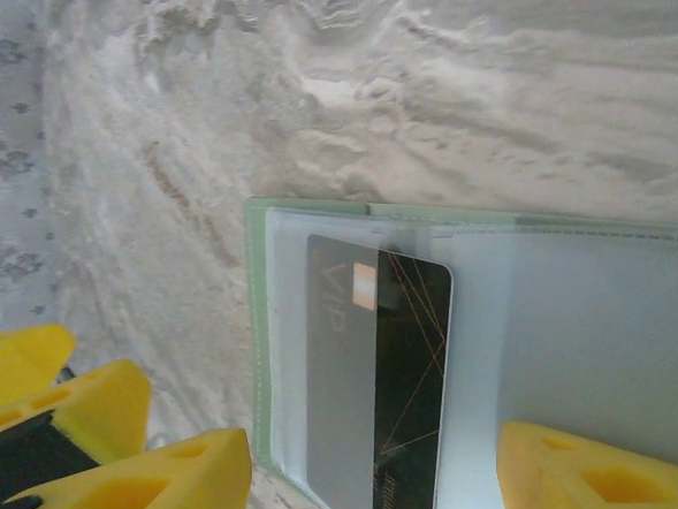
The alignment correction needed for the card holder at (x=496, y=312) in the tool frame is 1.0in to the right and 0.9in up.
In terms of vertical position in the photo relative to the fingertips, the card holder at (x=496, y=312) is further up.
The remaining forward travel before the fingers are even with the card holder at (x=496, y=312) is 0.6in.
